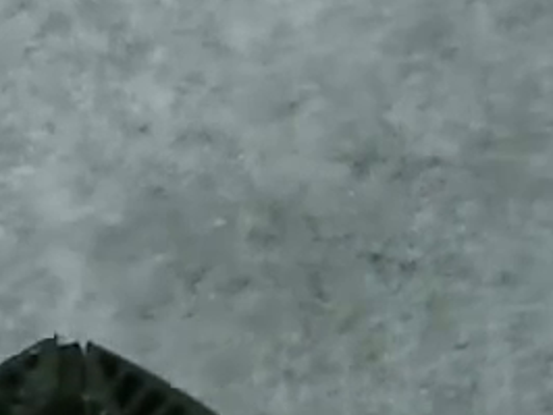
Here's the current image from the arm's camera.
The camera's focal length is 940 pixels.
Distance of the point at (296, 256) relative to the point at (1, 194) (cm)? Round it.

The distance is about 5 cm.

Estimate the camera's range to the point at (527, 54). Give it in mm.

That's 192 mm.

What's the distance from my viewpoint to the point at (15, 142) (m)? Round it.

That's 0.17 m.

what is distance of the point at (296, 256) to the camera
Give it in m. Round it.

Looks like 0.17 m.

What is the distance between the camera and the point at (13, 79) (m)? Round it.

Estimated at 0.17 m.

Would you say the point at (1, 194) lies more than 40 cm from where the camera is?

No

